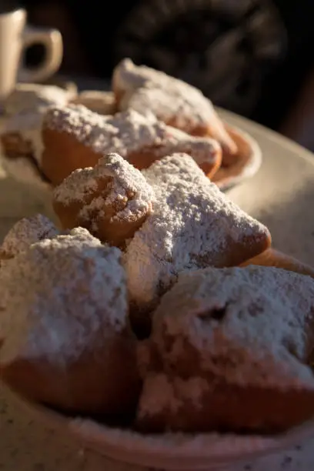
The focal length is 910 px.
Euclidean the golden fried pastry at (115, 135)–the mug handle at (50, 53)	22 centimeters
camera range to the golden fried pastry at (115, 135)	53 centimeters
viewer distance to the spot at (49, 389)	41 centimeters
viewer distance to the mug handle	73 centimeters
